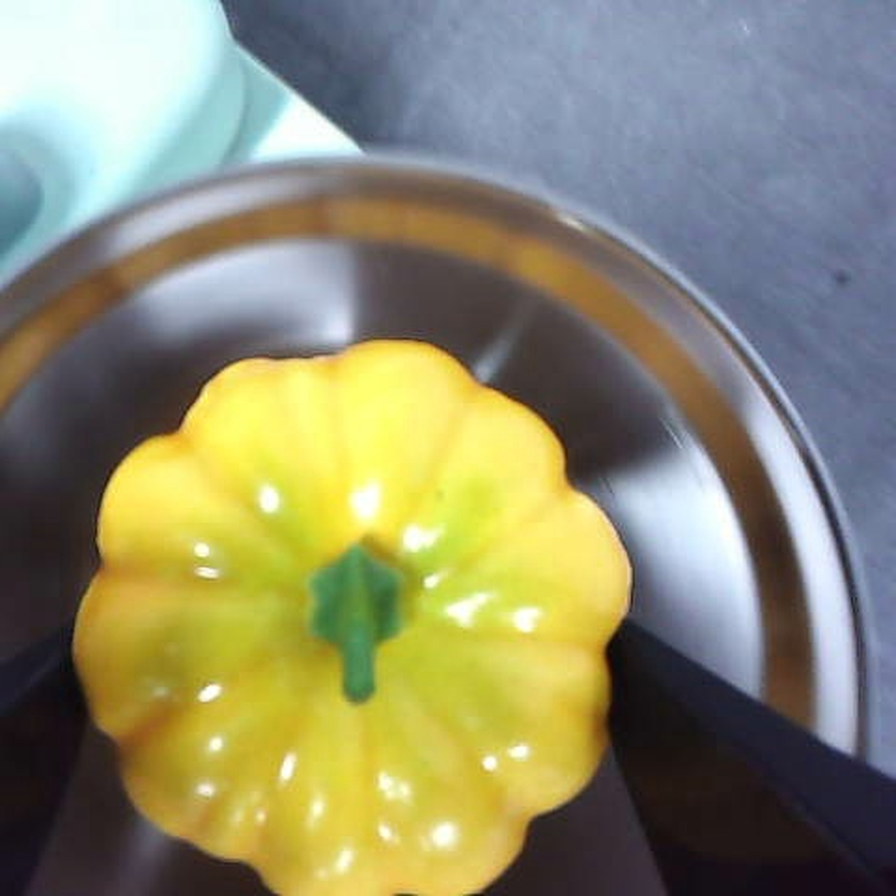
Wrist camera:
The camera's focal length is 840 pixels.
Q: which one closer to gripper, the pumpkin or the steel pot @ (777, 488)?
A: The pumpkin.
